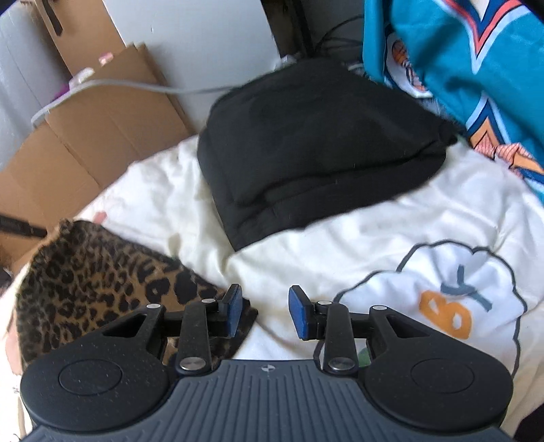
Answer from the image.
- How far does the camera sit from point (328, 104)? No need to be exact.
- Approximately 27 cm.
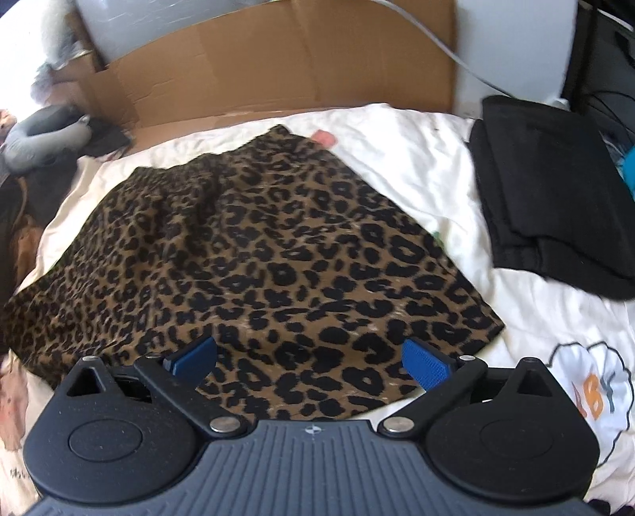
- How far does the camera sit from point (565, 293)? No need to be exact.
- Approximately 22 cm.
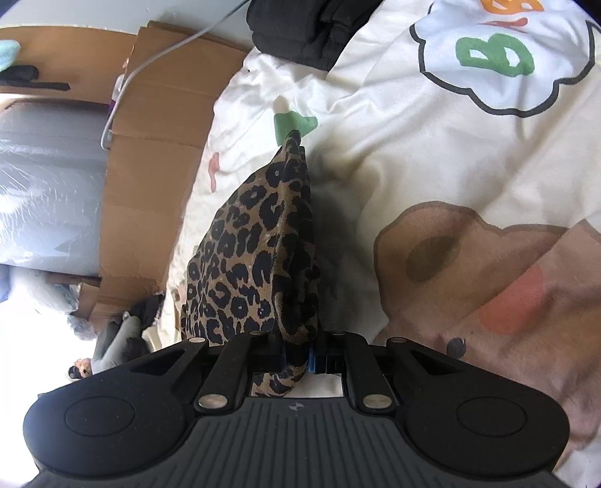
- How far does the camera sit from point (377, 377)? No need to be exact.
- Approximately 7 cm.
